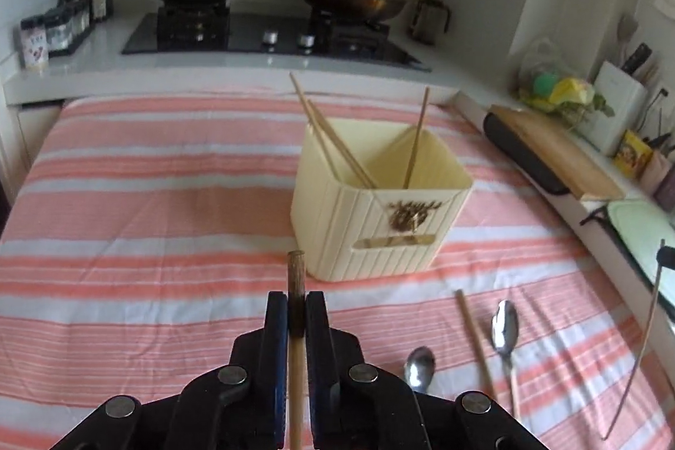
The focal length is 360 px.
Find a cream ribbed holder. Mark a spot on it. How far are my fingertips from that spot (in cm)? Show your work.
Where the fingertips would meet: pixel (291, 305), depth: about 13.1 cm
Cream ribbed holder: pixel (378, 221), depth: about 32.8 cm
Ahead = object depth - fingertip depth = 32.8 - 13.1 = 19.7 cm
Right of the fingertips: about 7.9 cm
Down from the fingertips: about -2.5 cm
Distance = sqrt(ahead^2 + right^2 + down^2) = sqrt(19.7^2 + 7.9^2 + (-2.5)^2) = 21.4 cm
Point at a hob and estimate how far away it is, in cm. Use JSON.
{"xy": [266, 41], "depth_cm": 76.5}
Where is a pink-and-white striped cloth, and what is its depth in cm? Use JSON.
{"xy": [155, 232], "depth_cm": 38.8}
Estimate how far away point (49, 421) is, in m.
0.213
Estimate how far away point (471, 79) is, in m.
0.908
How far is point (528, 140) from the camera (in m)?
0.618
